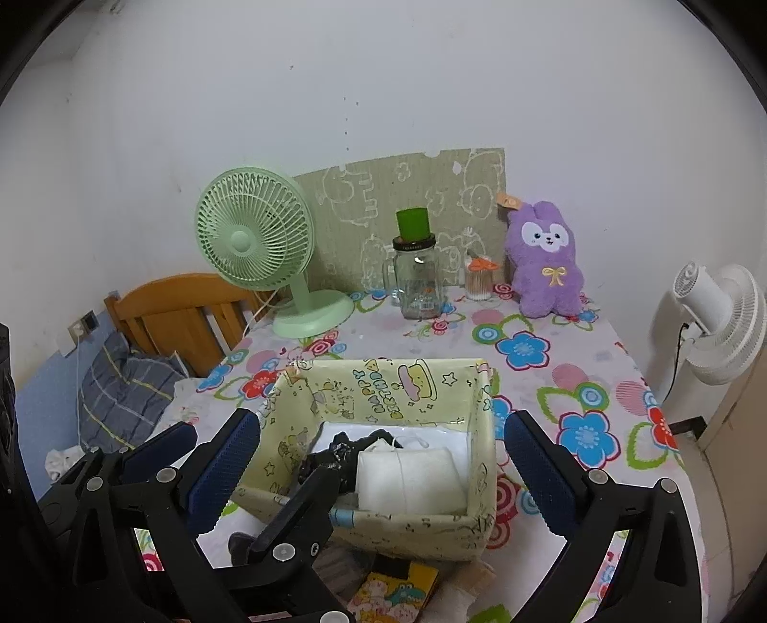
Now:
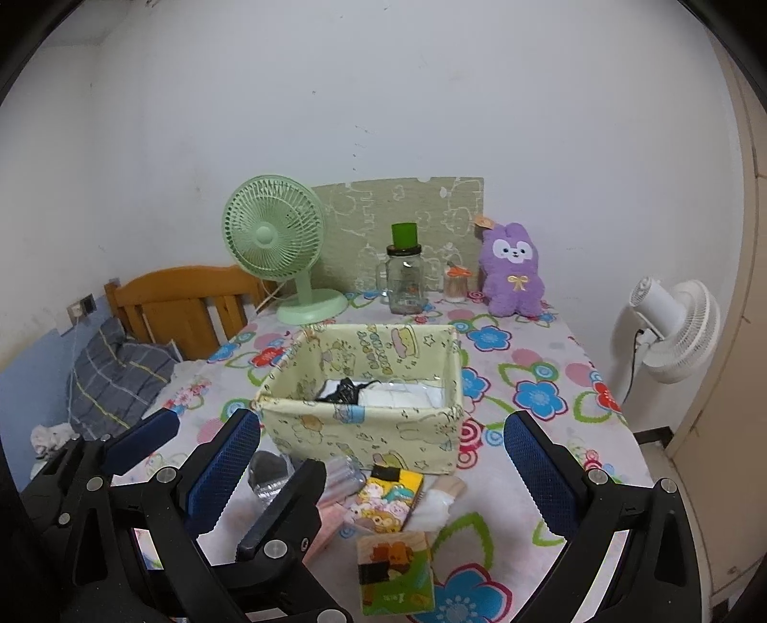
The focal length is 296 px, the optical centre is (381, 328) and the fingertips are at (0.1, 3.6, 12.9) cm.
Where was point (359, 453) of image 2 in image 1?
[357, 544]
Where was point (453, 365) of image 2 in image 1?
[483, 425]
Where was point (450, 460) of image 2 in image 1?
[475, 553]
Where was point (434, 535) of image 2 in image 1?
out of view
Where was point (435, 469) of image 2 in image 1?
[455, 558]
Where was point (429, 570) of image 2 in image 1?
out of view
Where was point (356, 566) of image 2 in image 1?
out of view
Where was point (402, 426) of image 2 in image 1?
[408, 534]
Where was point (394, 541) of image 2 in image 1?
out of view
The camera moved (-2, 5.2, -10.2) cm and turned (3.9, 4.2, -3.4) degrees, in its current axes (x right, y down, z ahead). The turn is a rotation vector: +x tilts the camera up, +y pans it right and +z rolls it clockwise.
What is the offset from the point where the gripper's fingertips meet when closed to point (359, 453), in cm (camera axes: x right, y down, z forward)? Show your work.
Match in image 1: (357, 544)
Lens distortion: too large to triangulate
Depth by eye ~ 26.9 cm
Right of the camera ~ -2.1 cm
Down from the camera ~ 12.2 cm
From the fingertips = (right, down, depth) - fingertips = (-2.1, 12.2, 26.9) - (0.1, 3.6, 12.9) = (-2.2, 8.6, 14.0) cm
Between the fingers? no
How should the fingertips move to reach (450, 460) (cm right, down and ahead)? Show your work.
Match in image 1: (475, 553)
Lens distortion: too large to triangulate
Depth by eye ~ 25.5 cm
Right of the camera ~ 6.6 cm
Down from the camera ~ 12.5 cm
From the fingertips = (right, down, depth) - fingertips = (6.6, 12.5, 25.5) - (0.1, 3.6, 12.9) = (6.5, 8.9, 12.6) cm
Between the fingers? no
